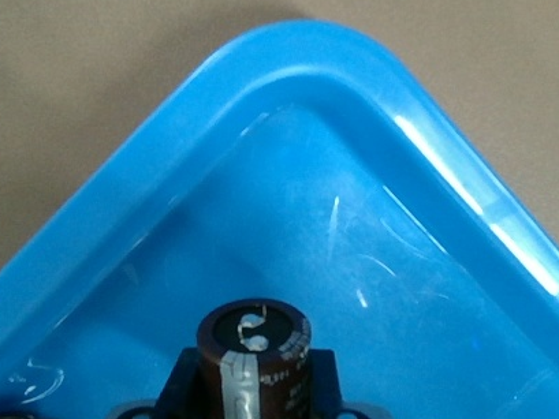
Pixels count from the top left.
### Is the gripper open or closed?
The gripper looks closed around a cylindrical part at the bottom of the view.

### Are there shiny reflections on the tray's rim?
Yes, bright reflections show along the right side of the rim.

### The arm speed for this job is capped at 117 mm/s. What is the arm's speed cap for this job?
117 mm/s

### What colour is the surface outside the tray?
The surface outside the tray is a brownish tan.

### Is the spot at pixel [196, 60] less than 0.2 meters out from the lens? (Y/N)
Y.

